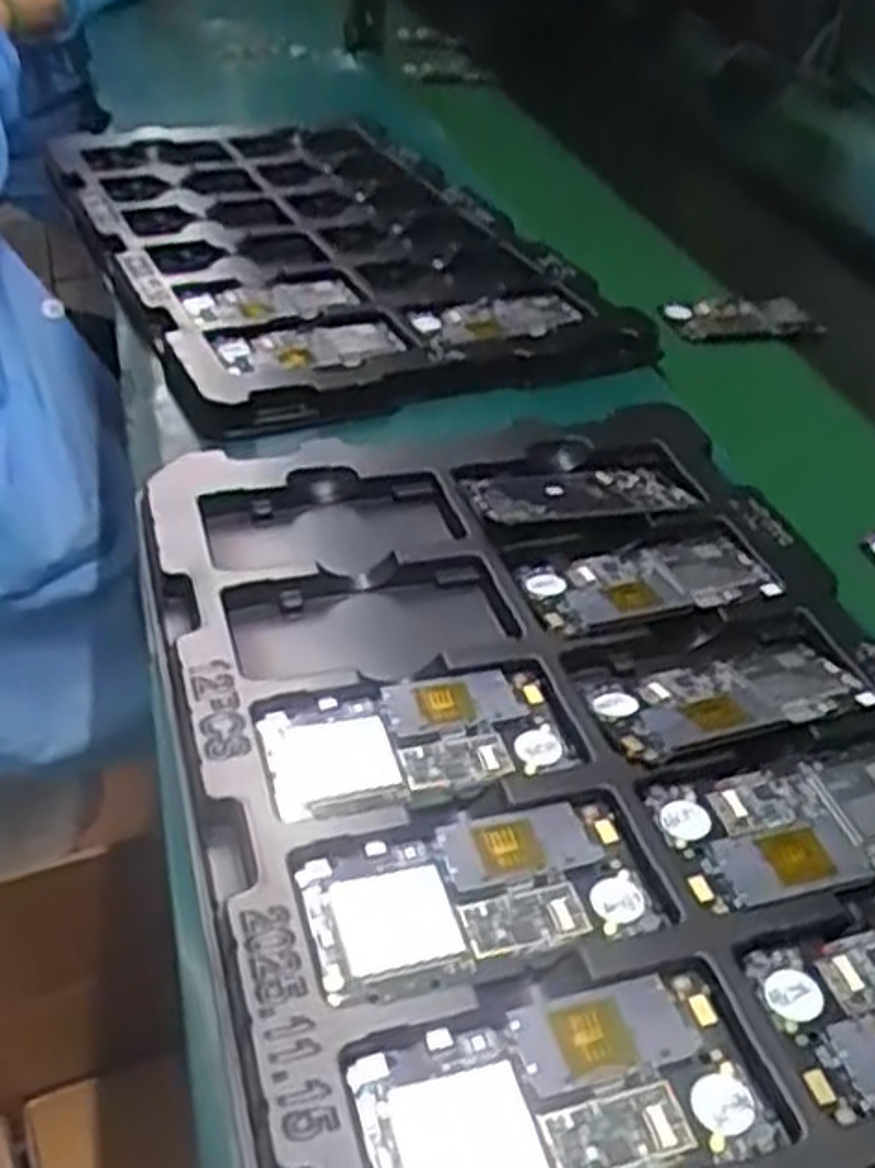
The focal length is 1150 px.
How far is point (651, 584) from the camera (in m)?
0.58
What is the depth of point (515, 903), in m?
0.42
